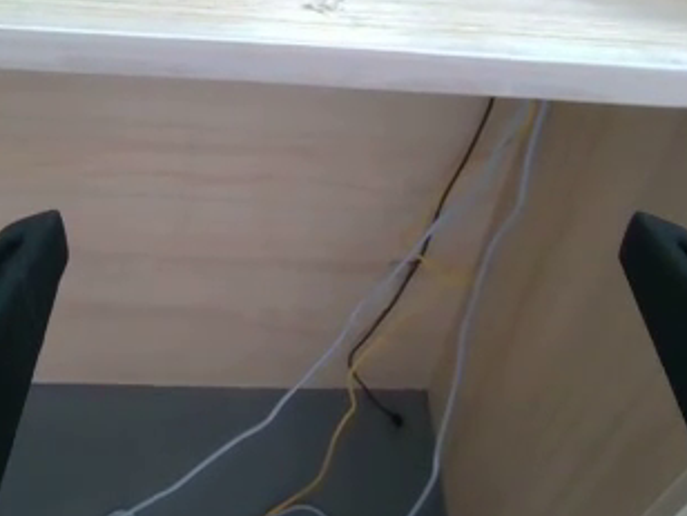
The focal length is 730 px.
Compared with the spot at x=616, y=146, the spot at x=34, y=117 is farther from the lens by 142 millimetres.
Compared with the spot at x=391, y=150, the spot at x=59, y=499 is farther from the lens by 163 millimetres.
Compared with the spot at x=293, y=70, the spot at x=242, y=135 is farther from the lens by 580 millimetres.
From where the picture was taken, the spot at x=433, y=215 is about 1008 millimetres away.
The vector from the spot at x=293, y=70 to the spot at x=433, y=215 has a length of 707 millimetres.
